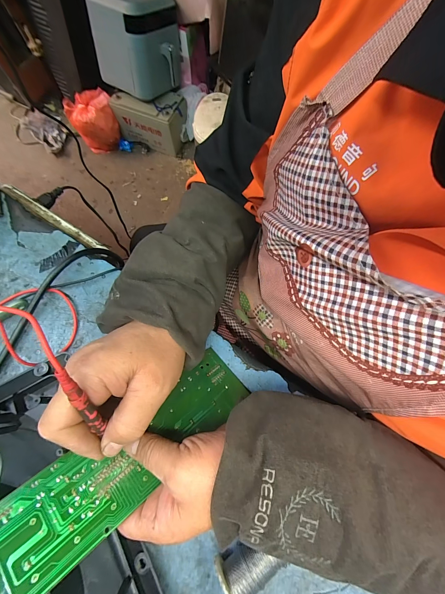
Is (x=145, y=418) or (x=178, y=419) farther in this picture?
(x=178, y=419)

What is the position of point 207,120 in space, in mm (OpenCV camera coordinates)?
(-63, -746, 1128)

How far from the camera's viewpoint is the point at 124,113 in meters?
1.356

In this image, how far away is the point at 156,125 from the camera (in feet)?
4.411

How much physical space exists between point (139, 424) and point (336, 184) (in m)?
0.210

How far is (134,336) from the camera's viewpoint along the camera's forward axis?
0.214 m

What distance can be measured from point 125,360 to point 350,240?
0.560ft

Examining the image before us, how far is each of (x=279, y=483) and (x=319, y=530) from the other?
0.037 m

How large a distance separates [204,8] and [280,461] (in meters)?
1.763

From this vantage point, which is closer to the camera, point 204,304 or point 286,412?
point 286,412

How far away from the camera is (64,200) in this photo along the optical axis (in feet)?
4.466

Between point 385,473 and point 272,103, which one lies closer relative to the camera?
point 385,473

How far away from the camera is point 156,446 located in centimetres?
21.3

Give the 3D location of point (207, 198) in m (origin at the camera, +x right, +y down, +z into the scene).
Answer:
(-0.017, -0.114, 0.309)

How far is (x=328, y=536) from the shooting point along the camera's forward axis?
0.172 m

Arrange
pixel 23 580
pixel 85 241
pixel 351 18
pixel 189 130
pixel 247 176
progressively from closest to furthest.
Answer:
pixel 351 18, pixel 23 580, pixel 247 176, pixel 85 241, pixel 189 130

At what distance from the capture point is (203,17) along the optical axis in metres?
1.259

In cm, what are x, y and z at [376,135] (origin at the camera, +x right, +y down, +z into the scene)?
(8.8, -9.2, 15.2)

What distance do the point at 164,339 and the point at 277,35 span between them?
9.75 inches

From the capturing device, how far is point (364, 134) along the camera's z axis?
0.155 metres

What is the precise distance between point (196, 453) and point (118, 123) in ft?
5.592

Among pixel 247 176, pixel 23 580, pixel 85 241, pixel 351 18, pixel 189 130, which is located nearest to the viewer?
pixel 351 18

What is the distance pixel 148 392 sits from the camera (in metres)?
0.199
